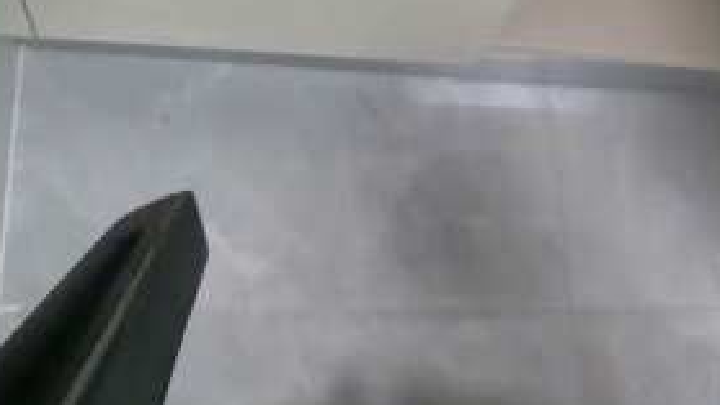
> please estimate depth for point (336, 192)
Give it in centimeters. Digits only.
84.9
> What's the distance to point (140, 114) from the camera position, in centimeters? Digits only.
83.8
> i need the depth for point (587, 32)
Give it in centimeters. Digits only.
80.4
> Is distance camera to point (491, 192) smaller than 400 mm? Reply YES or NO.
NO
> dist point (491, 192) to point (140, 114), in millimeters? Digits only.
355
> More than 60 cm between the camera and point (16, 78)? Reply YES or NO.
YES
